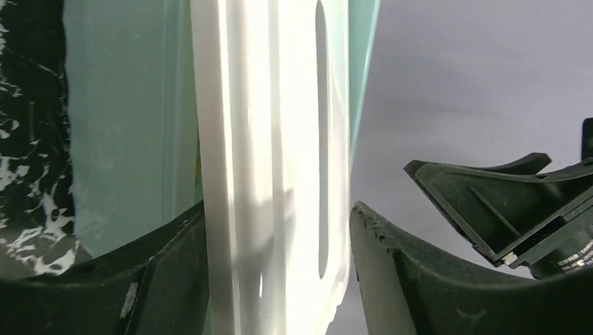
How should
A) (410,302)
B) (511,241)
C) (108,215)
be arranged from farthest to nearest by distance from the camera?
(108,215) → (511,241) → (410,302)

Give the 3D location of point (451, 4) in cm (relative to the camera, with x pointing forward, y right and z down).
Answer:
(57.1, 25.8, -27.1)

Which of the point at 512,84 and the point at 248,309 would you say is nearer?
the point at 248,309

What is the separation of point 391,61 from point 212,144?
1.927 feet

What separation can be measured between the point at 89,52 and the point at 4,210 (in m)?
0.120

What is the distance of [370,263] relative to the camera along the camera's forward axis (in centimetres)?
11.6

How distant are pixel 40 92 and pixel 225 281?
0.657 feet

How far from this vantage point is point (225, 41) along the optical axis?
0.103 meters

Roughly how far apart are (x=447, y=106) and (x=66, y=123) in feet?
1.824

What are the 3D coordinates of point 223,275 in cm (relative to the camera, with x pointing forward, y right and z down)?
(11.2, -2.4, 3.5)

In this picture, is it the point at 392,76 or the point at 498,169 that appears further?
the point at 392,76

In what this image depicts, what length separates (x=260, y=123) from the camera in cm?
11.9

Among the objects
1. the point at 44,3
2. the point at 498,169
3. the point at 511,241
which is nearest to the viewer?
the point at 44,3

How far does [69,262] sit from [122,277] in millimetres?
252

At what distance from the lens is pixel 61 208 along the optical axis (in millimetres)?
250

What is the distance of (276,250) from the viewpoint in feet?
0.450

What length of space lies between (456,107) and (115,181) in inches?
21.06

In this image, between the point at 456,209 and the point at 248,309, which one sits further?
the point at 456,209

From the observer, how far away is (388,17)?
2.032 feet

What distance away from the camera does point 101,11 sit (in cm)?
23.3

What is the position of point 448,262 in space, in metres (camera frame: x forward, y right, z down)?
(0.081, 0.036, 0.022)

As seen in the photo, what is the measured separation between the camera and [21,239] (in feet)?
0.762

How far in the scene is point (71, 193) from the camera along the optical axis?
254mm
